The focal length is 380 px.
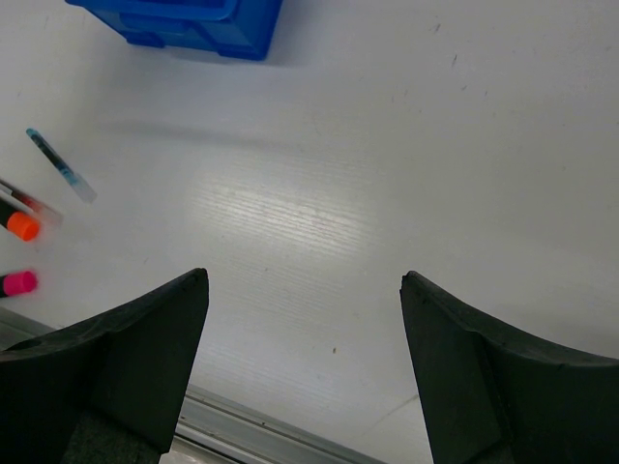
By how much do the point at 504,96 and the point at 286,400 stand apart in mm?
343

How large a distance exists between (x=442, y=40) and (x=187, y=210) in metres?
0.306

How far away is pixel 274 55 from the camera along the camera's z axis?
39.7cm

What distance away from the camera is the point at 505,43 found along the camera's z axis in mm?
335

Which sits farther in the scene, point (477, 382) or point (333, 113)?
point (333, 113)

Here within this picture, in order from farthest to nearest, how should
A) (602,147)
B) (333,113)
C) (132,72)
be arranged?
(132,72) → (333,113) → (602,147)

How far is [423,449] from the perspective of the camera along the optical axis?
0.324m

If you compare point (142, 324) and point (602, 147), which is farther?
point (602, 147)

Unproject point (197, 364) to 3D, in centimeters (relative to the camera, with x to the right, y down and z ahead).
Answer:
(-12.4, 14.0, 39.0)

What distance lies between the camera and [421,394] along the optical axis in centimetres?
12.1

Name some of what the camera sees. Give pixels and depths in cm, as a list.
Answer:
- blue pen [59, 164]: 46.4 cm

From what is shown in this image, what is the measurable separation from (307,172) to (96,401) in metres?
0.315

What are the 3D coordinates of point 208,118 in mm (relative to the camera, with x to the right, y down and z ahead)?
(-119, -121, 412)

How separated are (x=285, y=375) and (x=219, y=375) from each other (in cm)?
7.2

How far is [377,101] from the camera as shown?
0.362m

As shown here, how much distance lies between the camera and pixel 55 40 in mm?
487

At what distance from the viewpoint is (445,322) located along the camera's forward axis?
0.319 ft

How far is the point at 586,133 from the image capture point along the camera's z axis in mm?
311
